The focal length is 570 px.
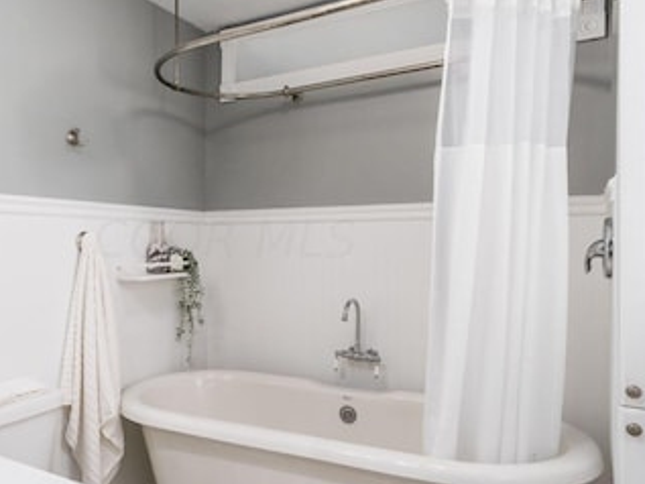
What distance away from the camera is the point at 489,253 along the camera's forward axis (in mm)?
1821

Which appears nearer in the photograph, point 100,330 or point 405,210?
point 100,330

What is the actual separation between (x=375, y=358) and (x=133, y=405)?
110 cm

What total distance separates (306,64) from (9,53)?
56.0 inches

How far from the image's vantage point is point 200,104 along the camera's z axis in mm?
3134

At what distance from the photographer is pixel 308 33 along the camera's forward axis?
286 cm

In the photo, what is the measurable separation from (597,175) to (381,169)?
84 cm

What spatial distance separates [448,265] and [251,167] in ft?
4.93

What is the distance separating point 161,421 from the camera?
78.9 inches

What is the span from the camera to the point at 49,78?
2138 millimetres

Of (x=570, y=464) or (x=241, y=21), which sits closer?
(x=570, y=464)

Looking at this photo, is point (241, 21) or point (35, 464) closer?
point (35, 464)

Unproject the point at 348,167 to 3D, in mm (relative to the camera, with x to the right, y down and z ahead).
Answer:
(104, -358, 2806)

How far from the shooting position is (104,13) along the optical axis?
95.6 inches

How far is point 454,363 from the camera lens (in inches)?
70.8

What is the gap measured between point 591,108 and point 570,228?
1.54 ft

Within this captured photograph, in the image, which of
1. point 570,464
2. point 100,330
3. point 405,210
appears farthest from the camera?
point 405,210

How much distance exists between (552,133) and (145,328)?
73.9 inches

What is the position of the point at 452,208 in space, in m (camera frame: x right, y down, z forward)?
(0.37, -0.10, 1.82)

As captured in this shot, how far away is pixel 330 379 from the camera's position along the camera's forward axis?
281 centimetres

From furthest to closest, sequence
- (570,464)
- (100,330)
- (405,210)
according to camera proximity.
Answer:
(405,210)
(100,330)
(570,464)

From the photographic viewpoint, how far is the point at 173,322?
287 cm

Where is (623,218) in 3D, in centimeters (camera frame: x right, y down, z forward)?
(76, -6, 166)
